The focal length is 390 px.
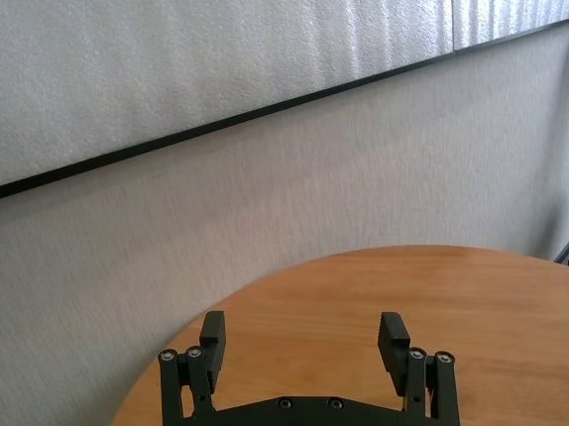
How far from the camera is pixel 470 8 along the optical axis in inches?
32.49

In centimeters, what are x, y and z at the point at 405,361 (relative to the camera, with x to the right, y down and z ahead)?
(4.6, 5.6, 14.5)

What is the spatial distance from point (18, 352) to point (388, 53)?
2.252 feet

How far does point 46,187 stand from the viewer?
0.393 metres

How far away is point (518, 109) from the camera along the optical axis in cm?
114.7

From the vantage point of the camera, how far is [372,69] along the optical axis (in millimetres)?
661

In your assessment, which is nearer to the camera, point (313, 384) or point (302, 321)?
point (313, 384)

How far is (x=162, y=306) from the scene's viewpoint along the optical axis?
50.4 centimetres

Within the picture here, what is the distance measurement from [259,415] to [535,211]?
5.292 ft

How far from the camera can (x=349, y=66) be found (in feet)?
2.046

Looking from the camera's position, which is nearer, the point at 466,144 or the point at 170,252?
the point at 170,252

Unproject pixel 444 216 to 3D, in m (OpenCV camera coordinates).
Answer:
(0.398, 0.009, 0.971)

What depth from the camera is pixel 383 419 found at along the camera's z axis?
4.15 inches

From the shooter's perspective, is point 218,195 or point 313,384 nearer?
point 313,384

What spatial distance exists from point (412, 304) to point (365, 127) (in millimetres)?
355

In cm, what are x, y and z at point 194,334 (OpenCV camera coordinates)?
(-11.7, 15.9, 50.1)

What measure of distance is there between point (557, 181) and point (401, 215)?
1071 mm

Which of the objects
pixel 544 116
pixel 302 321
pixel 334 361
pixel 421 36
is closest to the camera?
pixel 334 361

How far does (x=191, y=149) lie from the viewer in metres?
0.494

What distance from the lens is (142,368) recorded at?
19.71 inches

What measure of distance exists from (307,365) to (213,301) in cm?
19.5

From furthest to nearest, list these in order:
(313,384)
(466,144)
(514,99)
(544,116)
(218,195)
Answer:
1. (544,116)
2. (514,99)
3. (466,144)
4. (218,195)
5. (313,384)

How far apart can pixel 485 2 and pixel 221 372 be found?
921 mm
